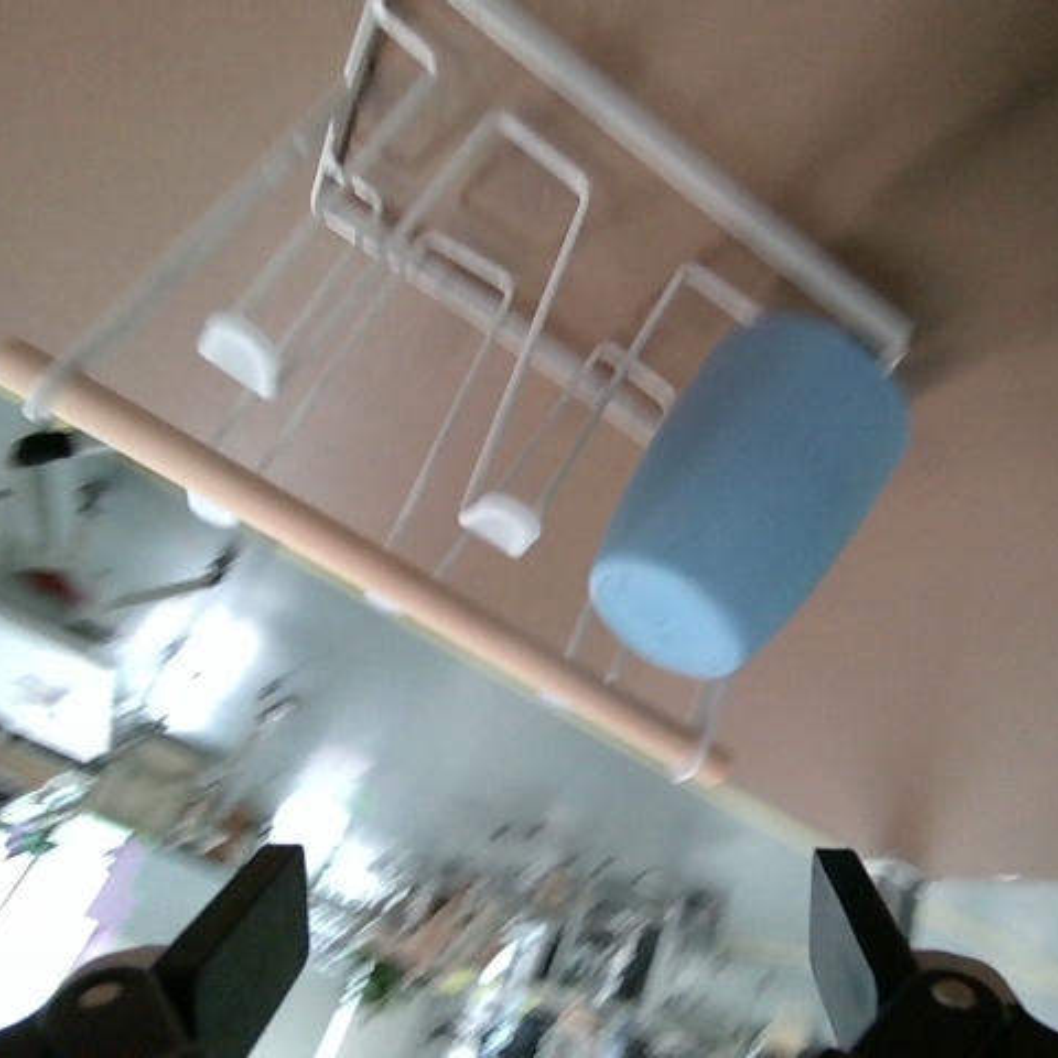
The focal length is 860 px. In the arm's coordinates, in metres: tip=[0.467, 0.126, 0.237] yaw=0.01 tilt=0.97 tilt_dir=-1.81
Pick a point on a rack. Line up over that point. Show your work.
Rack: pixel (481, 333)
Going straight down, the gripper lands at: (822, 149)
Error right in the picture ≈ -0.141 m
Error up in the picture ≈ -0.124 m
Picture right, in the arm's axes = (cos(yaw), sin(yaw)) = (cos(0.01), sin(0.01)) = (1.000, 0.010)
Picture up, in the arm's axes = (-sin(yaw), cos(yaw)) = (-0.010, 1.000)
Move = error right × picture right + error up × picture up = -0.141 × (1.000, 0.010) + (-0.124) × (-0.010, 1.000) = (-0.140, -0.125) m
Goal = tip + move = (0.467, 0.126) + (-0.140, -0.125) = (0.327, 0.001) m
Distance to move = √((-0.140)² + (-0.125)²) = 0.188 m
Lined up before the move (within 0.02 m)? 0.188 ≥ 0.02, so no
